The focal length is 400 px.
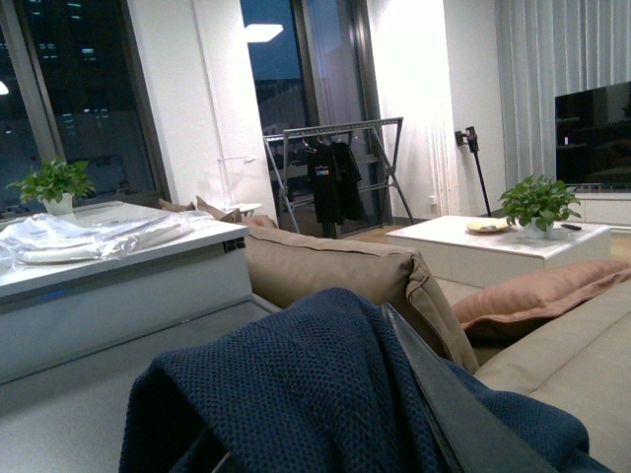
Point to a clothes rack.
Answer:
(335, 168)

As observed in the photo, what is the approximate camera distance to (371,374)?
0.071 m

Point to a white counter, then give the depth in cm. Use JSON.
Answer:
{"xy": [118, 267], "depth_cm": 57.2}

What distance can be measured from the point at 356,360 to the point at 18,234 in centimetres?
75.9

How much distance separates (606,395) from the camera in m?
0.483

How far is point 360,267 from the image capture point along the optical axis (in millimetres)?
703

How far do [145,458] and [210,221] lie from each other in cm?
68.8

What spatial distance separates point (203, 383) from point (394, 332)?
4.0 centimetres

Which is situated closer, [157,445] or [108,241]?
[157,445]

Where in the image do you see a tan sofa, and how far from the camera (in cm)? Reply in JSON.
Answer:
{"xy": [335, 261], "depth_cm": 75.9}

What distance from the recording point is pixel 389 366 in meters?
0.077

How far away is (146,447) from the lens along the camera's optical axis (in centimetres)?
8.4

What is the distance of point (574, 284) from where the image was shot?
36.36 inches

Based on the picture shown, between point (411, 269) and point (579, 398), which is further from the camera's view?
point (411, 269)

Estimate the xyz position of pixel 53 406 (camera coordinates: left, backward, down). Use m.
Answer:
(0.294, -0.439, 0.186)

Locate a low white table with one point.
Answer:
(493,240)

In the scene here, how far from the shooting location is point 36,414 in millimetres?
428

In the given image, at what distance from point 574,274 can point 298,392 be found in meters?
1.101

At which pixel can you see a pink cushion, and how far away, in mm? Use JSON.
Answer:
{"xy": [543, 292], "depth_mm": 900}

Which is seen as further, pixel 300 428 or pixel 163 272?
pixel 163 272

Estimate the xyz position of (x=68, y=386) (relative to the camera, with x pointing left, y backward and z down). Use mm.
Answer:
(300, -474, 177)

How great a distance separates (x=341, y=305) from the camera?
8.7 cm
